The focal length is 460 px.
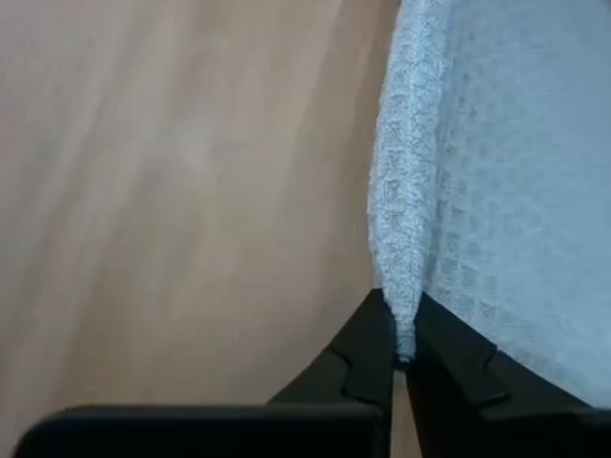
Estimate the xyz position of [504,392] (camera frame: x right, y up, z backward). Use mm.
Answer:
(27, -22, -58)

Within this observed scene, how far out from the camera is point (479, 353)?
0.07m

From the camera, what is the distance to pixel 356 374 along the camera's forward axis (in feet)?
0.21

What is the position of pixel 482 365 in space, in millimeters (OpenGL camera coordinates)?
(27, -21, -66)

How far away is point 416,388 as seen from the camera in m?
0.09

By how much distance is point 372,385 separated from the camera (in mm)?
62

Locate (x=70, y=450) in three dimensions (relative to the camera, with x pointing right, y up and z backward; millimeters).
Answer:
(-18, -17, -37)

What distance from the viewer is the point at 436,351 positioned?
0.237 feet

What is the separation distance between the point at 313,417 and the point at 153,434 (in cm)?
1.2

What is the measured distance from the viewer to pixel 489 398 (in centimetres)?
5.7

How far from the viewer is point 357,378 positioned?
6.4 cm

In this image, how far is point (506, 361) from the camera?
0.07 m

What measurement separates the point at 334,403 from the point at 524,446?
24mm

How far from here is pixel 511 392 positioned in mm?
58
